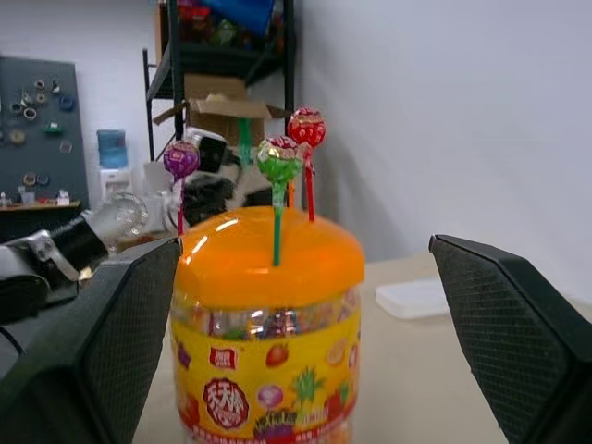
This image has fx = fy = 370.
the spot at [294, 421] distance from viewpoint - 21.1 cm
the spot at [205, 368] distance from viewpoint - 20.7 cm
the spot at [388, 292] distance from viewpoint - 63.4 cm
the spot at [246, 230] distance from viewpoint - 21.7 cm
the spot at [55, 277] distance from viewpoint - 39.9 cm
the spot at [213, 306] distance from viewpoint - 20.1 cm
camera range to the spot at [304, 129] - 21.0 cm
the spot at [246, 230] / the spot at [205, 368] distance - 8.2 cm
